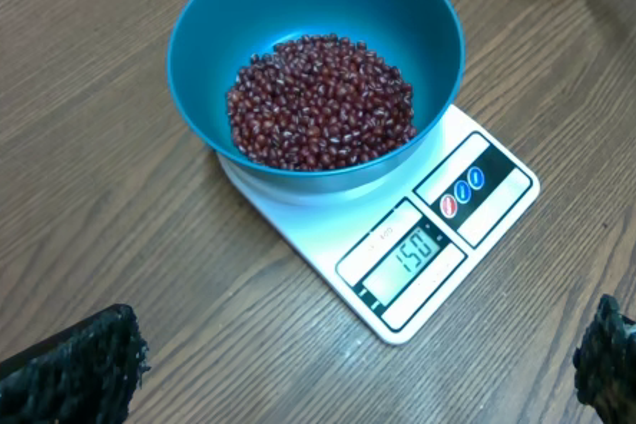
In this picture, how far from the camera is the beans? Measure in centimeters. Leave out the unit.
29.6
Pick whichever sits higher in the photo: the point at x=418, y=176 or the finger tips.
the point at x=418, y=176
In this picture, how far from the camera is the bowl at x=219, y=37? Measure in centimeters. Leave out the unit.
30.2
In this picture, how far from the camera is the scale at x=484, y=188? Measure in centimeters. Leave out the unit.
31.6
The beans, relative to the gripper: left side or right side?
left
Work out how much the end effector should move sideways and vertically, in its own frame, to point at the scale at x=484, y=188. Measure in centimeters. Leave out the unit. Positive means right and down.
7.8, 8.0
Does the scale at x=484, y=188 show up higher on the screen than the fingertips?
yes
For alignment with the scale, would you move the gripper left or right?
right
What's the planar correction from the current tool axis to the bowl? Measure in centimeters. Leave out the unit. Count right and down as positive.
-9.8, -1.5
